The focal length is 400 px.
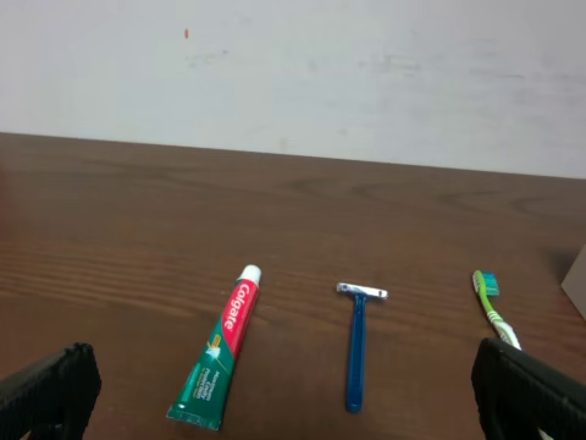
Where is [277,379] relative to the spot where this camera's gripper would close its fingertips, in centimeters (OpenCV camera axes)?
(-0.6, 8.0, 18.7)

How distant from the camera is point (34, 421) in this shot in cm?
7.1

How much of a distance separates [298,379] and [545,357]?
0.645 feet

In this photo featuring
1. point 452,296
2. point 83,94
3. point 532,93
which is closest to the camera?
point 452,296

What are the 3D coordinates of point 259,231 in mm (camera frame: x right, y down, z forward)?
(-38, 13, 438)

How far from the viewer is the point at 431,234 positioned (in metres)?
0.455

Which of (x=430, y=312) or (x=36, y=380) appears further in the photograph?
(x=430, y=312)

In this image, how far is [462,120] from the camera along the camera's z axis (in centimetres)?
56.7

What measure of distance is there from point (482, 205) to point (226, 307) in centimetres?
37.0

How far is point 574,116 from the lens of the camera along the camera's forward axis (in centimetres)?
55.5

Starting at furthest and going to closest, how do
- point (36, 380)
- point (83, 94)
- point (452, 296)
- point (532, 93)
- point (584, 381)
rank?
point (83, 94) > point (532, 93) > point (452, 296) > point (584, 381) > point (36, 380)

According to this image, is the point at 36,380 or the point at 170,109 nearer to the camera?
the point at 36,380

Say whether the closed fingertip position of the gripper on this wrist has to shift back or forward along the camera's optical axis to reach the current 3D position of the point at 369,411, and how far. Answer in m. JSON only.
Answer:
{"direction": "forward", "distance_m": 0.172}

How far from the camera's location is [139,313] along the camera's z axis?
0.326m

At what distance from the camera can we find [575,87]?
1.752 feet

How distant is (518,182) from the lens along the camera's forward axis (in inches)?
22.99

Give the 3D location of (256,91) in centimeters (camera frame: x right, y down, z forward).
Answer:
(-5.2, -18.3, 56.3)

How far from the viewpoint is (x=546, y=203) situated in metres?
0.534

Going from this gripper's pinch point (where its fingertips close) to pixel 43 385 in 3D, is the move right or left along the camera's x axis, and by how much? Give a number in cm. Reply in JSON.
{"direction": "left", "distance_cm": 4.2}

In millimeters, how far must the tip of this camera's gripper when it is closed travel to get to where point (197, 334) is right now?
235

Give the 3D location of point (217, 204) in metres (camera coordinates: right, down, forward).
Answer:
(-0.092, -0.019, 0.482)

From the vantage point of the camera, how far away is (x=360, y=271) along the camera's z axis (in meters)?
0.391

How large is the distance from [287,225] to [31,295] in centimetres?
25.8

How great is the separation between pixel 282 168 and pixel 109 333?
34.3 cm

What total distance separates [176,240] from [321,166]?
26.0cm

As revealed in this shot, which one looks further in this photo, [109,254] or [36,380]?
[109,254]

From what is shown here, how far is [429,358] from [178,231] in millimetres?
276
